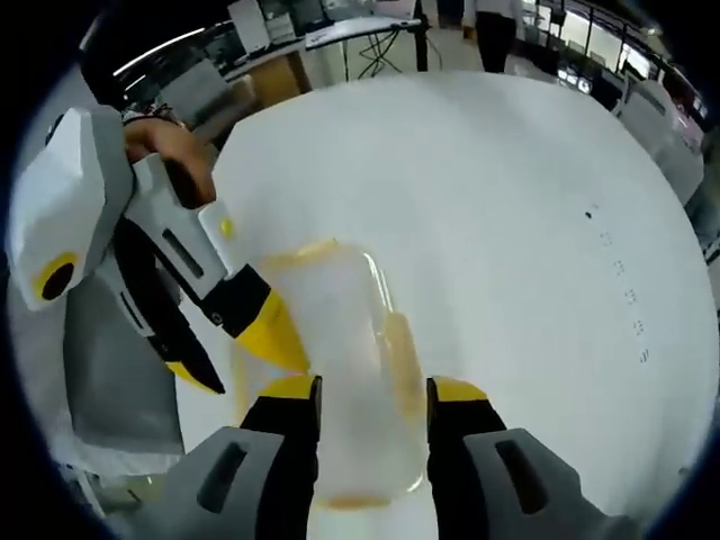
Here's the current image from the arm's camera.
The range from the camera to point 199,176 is 8.5 cm.
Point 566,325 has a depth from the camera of 17.3 cm.
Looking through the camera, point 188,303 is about 25.5 cm away.
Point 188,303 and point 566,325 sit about 45.2 cm from each other.
